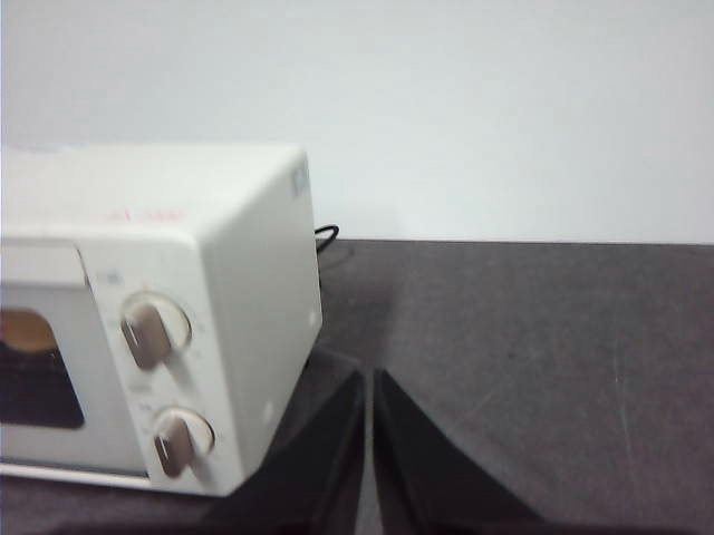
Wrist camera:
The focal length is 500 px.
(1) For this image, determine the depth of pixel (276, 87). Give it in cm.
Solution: 68.5 centimeters.
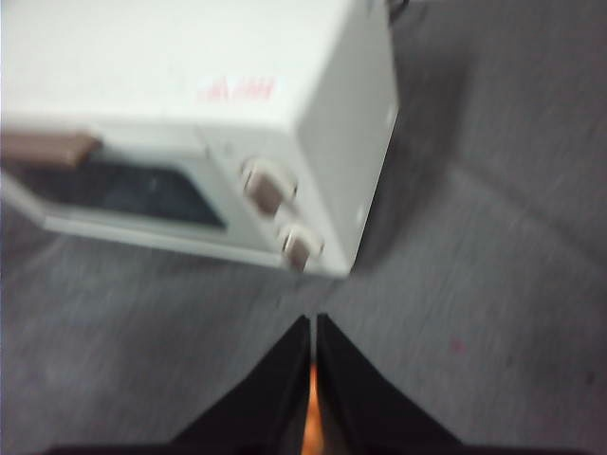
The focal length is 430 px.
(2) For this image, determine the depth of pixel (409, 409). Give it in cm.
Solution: 7.5 centimeters.
